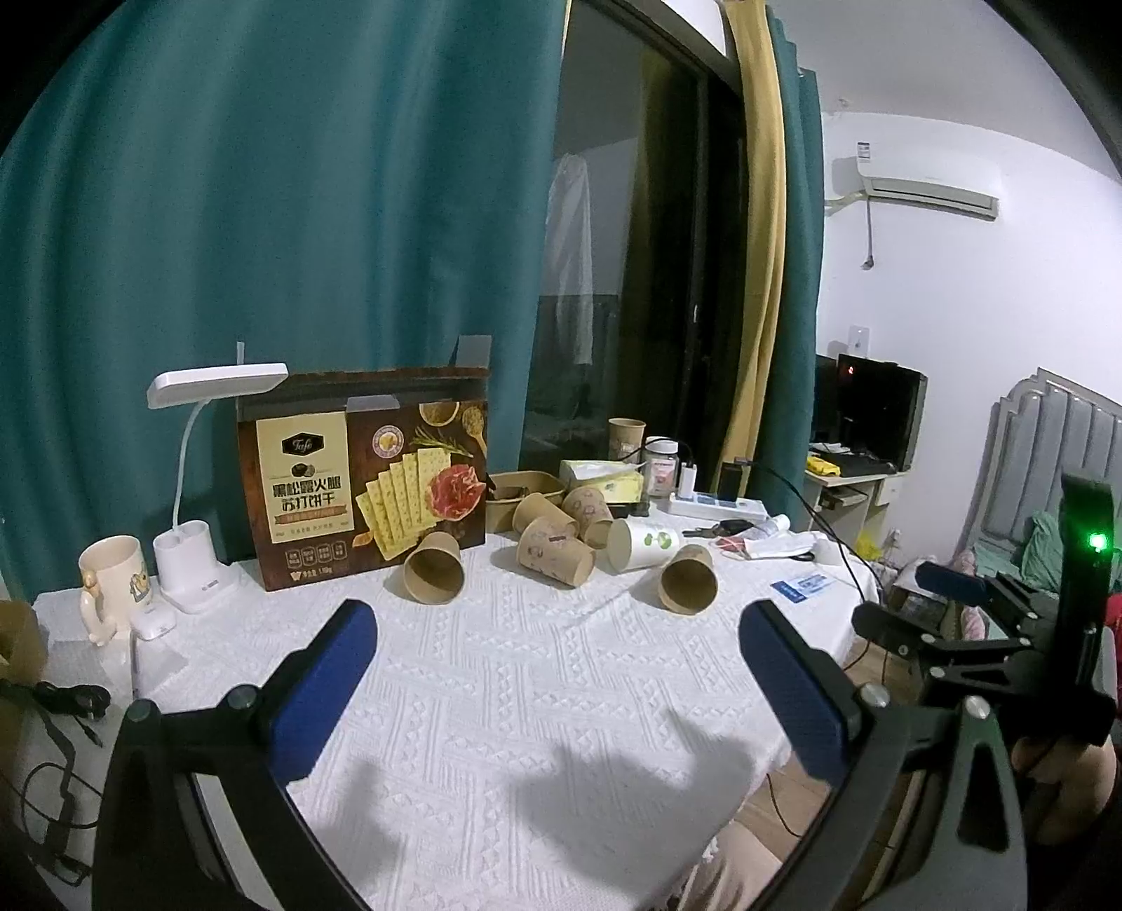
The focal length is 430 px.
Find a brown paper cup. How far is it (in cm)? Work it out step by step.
Location: (547, 549)
Edges: (521, 536), (593, 566)
Span in pixels = √((593 − 521)² + (566 − 536)²) = 78 px
Real span ≈ 9.8 cm
Distance = focal length × real span / span in pixels = 430 × 9.8 / 78 = 54.0 cm
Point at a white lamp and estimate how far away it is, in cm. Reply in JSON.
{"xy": [193, 577], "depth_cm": 38.3}
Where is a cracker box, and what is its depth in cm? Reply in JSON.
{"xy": [352, 463], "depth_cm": 47.6}
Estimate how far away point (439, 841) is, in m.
0.20
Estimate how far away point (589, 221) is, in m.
1.30
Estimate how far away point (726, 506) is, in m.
0.76
